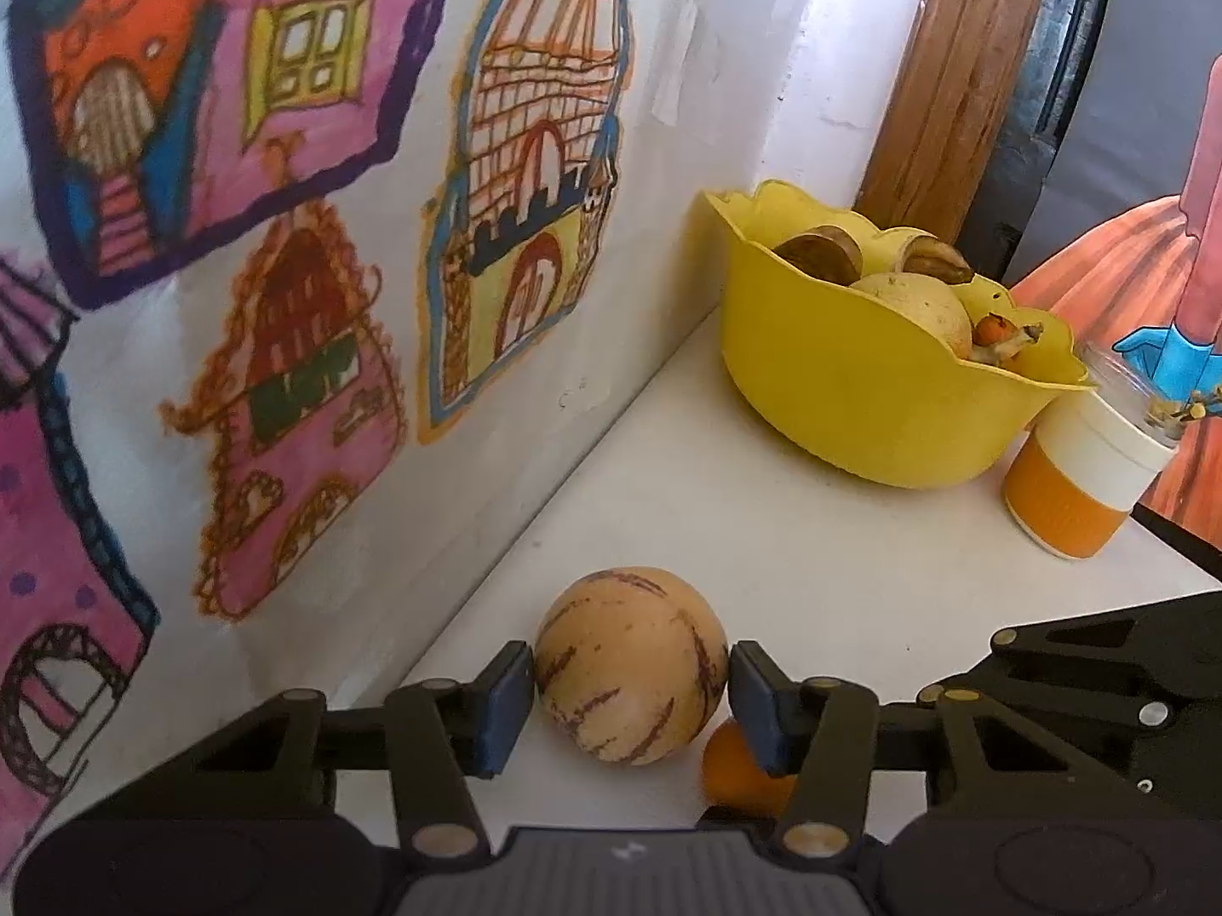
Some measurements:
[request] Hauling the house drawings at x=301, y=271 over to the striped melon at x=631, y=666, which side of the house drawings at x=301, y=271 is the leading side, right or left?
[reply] Right.
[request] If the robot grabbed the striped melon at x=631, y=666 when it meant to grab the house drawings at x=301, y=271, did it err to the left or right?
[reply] Right.
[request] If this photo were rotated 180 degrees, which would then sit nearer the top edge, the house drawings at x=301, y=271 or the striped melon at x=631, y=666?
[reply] The striped melon.
